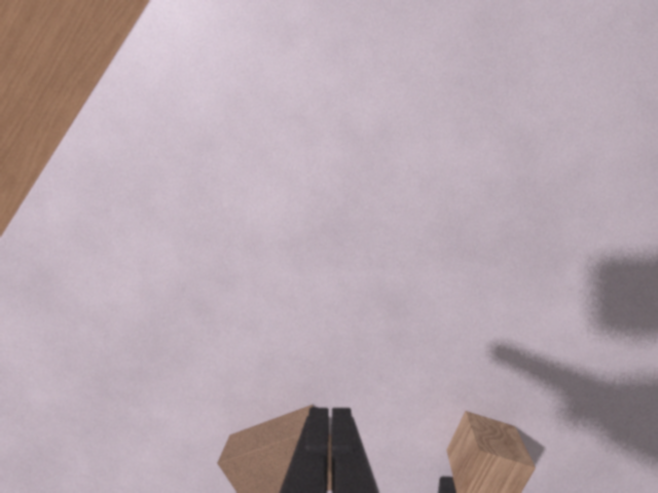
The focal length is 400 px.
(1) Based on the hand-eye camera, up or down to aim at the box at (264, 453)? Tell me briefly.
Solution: It has to go down to point at the box at (264, 453).
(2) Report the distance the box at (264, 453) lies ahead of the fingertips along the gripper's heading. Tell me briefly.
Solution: 0.145 metres.
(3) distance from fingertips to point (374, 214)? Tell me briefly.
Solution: 0.155 metres.
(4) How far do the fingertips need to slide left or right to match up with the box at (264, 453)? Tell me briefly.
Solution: 0.043 metres to the left, approximately.
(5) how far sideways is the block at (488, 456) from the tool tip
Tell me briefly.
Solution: 0.094 metres to the right, approximately.
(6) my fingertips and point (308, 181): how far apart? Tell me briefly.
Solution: Close to 0.161 metres.
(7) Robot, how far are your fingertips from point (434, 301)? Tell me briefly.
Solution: Around 0.165 metres to point (434, 301).
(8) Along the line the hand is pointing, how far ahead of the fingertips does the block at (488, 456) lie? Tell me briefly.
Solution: It's 0.124 metres.
